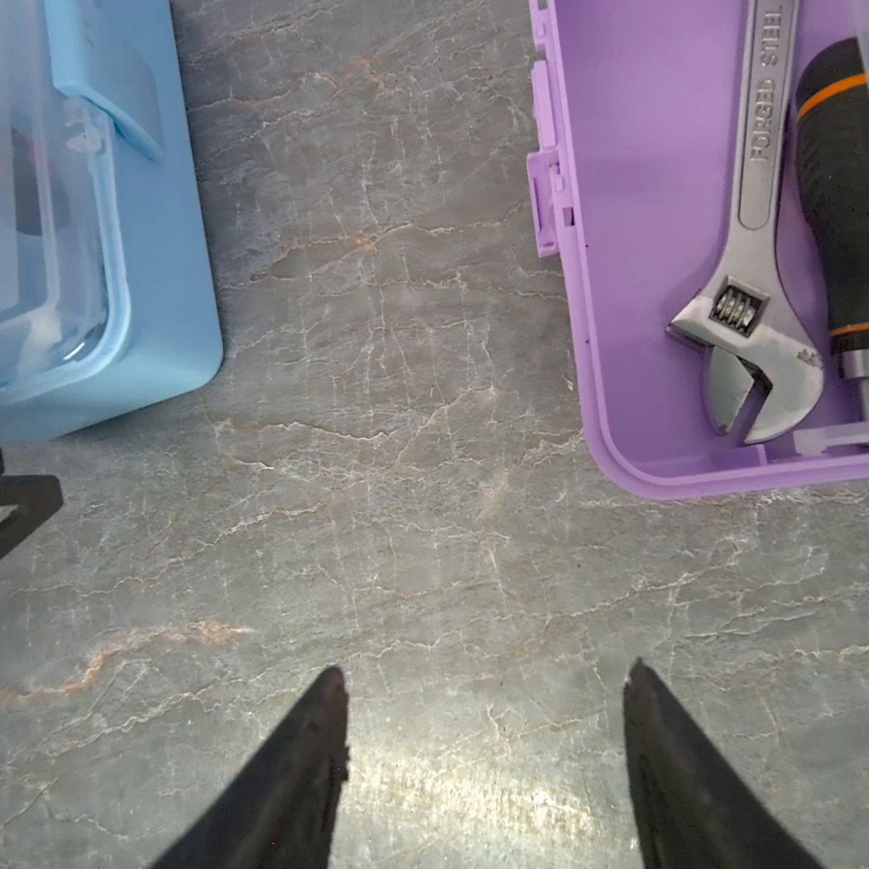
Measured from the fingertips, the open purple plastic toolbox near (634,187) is 9 in away.
